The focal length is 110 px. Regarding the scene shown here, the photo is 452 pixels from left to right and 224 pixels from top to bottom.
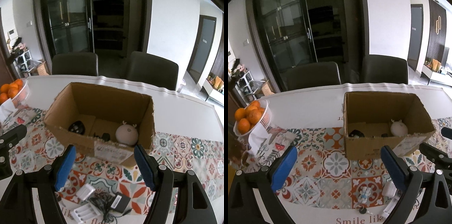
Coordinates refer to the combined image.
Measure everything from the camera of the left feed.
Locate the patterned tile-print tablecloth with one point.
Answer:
(198,148)

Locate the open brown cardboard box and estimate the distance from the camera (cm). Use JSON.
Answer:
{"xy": [103, 148], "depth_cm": 20.1}

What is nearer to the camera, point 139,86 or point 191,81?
point 139,86

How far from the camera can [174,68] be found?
0.60 m

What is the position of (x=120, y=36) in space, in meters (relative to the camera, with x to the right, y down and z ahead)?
(0.285, -2.145, 2.462)

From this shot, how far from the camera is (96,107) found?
342 mm

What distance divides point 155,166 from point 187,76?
3.36 metres

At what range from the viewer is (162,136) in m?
0.35

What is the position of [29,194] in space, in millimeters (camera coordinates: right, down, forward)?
(-61, 60, 42)

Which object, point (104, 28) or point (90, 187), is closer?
point (90, 187)

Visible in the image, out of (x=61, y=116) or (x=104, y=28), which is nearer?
(x=61, y=116)

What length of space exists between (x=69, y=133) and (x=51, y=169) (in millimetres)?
133

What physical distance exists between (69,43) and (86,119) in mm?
1503

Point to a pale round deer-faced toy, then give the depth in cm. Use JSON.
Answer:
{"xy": [126, 135], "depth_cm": 30.4}

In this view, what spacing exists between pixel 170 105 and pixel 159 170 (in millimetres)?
474

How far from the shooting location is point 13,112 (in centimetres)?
31.0

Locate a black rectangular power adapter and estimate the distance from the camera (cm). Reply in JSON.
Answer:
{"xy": [119, 201], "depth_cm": 19.3}

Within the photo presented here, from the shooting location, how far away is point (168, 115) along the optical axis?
1.377 ft

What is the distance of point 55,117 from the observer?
9.62 inches

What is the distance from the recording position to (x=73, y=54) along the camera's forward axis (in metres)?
0.59

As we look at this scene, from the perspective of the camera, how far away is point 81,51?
4.490 ft
